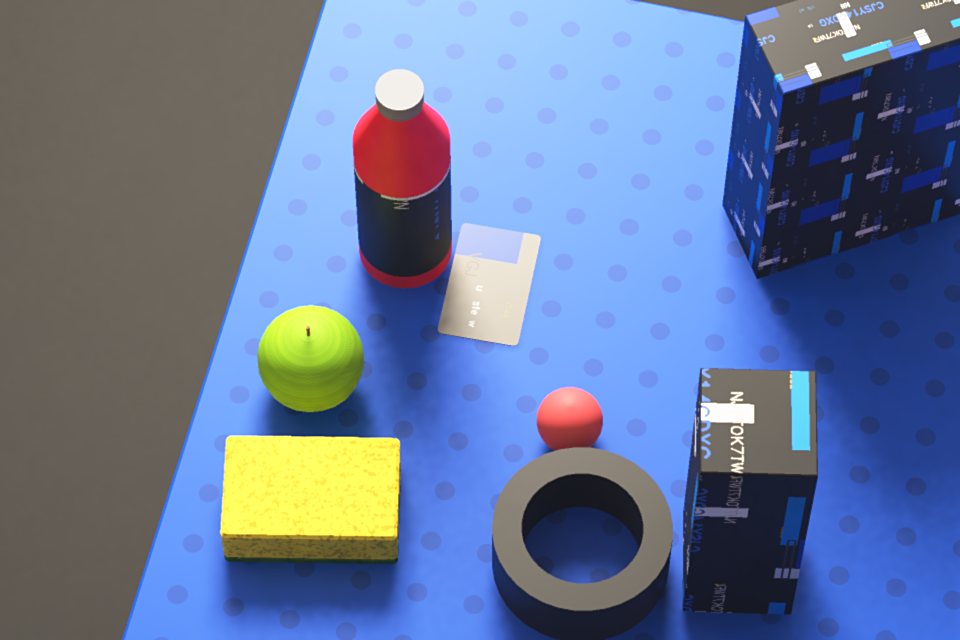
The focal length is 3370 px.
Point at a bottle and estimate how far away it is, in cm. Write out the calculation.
Location: (403, 184)
Opposite edges: (355, 180), (450, 176)
Size in the image = sqrt((450 - 355)**2 + (180 - 176)**2) = 95 px
True size ~ 6.0 cm
Distance from the camera = focal length * true size / size in the image = 3370 * 6.0 / 95 = 212.8 cm
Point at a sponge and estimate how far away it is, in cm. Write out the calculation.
Location: (311, 500)
Opposite edges: (223, 498), (399, 501)
Size in the image = sqrt((399 - 223)**2 + (501 - 498)**2) = 176 px
True size ~ 11.1 cm
Distance from the camera = focal length * true size / size in the image = 3370 * 11.1 / 176 = 212.5 cm
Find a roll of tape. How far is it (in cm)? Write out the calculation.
Location: (588, 489)
Opposite edges: (492, 543), (671, 543)
Size in the image = 671 - 492 = 179 px
True size ~ 11.1 cm
Distance from the camera = focal length * true size / size in the image = 3370 * 11.1 / 179 = 209.0 cm
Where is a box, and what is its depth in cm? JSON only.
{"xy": [749, 489], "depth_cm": 196.4}
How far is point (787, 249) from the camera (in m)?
2.214
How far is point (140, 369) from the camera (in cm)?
290.4
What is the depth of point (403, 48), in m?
2.325
